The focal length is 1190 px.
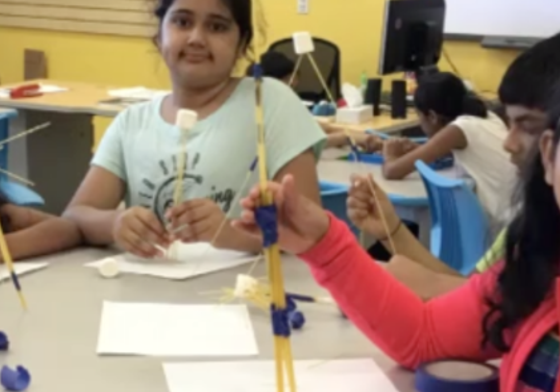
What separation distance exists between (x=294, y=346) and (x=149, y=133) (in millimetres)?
832

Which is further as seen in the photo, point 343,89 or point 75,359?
point 343,89

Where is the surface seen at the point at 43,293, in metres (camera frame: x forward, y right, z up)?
(1.86, -0.38, -0.15)

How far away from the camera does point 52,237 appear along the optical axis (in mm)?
2126

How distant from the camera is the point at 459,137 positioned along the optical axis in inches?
140

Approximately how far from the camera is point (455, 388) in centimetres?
146

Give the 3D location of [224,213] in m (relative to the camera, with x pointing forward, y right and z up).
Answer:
(2.11, -0.10, -0.03)

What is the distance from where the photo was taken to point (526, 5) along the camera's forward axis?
6.16 m

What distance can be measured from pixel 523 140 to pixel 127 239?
68 centimetres

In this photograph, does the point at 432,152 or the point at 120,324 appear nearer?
the point at 120,324

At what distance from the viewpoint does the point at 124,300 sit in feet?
6.00

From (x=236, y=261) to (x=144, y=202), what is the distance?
317mm

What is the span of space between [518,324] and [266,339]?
1.15ft

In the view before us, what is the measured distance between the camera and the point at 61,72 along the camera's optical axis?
777 centimetres

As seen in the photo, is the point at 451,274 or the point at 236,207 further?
the point at 236,207

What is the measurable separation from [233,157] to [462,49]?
14.0 feet

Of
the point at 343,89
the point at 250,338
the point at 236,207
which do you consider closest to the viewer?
the point at 250,338

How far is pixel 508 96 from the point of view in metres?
1.96

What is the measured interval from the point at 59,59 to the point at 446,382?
260 inches

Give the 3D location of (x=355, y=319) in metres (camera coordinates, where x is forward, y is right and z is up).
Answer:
(1.61, 0.10, -0.17)

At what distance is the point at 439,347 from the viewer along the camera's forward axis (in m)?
1.58

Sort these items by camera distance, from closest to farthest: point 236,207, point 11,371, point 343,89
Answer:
1. point 11,371
2. point 236,207
3. point 343,89

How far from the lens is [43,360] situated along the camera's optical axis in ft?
5.03
